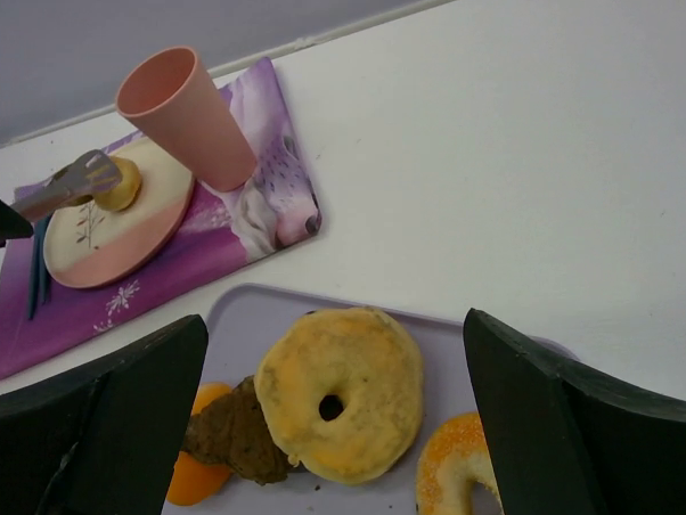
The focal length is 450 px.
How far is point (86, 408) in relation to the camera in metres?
0.086

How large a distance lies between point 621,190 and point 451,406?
8.09 inches

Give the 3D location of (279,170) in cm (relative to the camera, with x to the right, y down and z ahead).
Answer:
(-6.3, -8.7, 45.6)

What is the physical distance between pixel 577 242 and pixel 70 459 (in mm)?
334

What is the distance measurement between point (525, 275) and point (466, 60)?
253mm

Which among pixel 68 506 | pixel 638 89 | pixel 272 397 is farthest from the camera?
pixel 638 89

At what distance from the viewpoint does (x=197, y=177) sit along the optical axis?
1.589ft

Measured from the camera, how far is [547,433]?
81 millimetres

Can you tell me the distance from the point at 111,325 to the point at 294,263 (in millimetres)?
194

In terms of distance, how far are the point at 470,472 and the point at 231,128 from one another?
14.33 inches

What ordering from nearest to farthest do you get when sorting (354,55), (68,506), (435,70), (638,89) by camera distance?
1. (68,506)
2. (638,89)
3. (435,70)
4. (354,55)

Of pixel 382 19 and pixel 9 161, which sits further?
pixel 9 161

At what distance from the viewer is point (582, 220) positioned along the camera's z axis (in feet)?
1.092

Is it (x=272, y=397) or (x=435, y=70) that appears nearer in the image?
(x=272, y=397)

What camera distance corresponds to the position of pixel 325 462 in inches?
10.42

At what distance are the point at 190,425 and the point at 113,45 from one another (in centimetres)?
57.1

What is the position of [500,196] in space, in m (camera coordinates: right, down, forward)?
(0.129, -0.050, 0.368)

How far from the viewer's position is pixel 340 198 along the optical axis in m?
0.429

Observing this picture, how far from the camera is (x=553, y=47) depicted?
0.428 m

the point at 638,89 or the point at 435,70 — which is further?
the point at 435,70

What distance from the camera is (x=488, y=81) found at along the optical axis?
43.6 centimetres

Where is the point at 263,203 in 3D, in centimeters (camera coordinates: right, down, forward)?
(-7.8, -5.3, 44.7)

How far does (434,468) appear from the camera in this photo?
0.839ft
